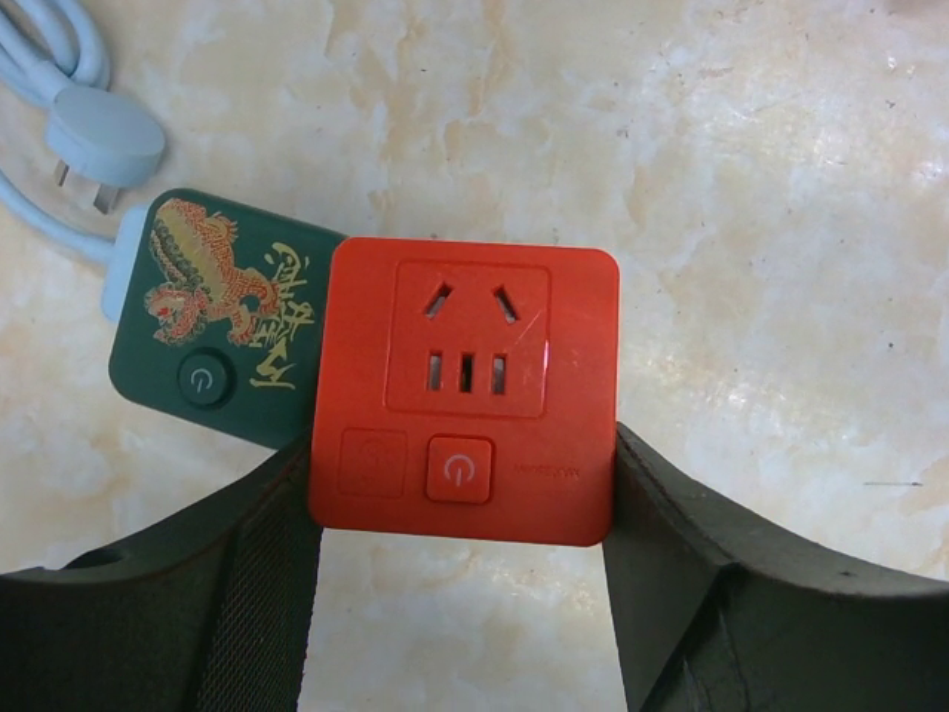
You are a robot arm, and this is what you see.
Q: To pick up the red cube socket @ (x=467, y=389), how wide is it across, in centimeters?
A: Approximately 5.8 centimeters.
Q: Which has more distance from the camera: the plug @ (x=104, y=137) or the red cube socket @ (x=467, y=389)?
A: The plug.
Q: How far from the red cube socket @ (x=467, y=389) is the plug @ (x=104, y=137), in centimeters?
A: Approximately 17.6 centimeters.
